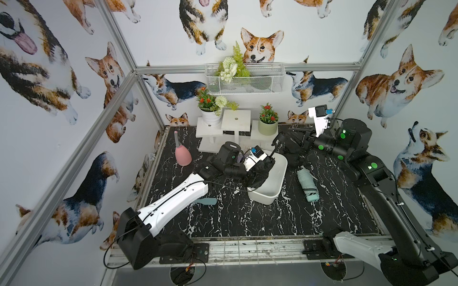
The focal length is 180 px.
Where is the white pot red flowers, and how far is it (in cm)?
(210, 109), 90.3 cm
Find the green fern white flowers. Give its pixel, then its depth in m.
(230, 68), 0.807 m
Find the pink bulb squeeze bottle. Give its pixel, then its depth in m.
(183, 157), 0.998 m
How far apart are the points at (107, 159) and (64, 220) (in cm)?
25.3
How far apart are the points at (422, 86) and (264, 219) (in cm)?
82.7
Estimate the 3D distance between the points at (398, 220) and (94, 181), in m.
0.959
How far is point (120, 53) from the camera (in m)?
0.845
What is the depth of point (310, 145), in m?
0.530
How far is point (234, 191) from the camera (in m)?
0.934
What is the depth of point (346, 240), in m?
0.604
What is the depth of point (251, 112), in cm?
99.0
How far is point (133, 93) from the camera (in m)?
0.934
